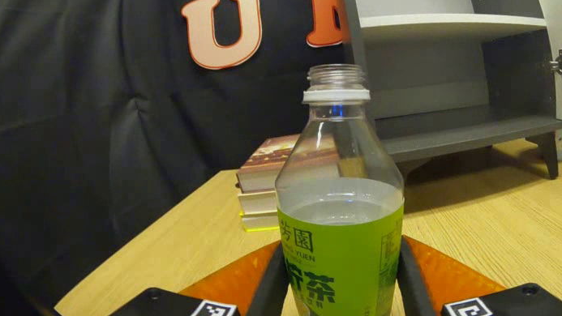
Hey, which is nearer the camera, the point at column 484, row 245 or the grey cabinet located at column 439, row 64?
Answer:
The point at column 484, row 245
what is distance between the point at column 454, row 113 and the point at column 516, row 212
Answer:
27.0 cm
I'd like the distance from the camera to the point at column 454, row 113.
Answer:
43.4 cm
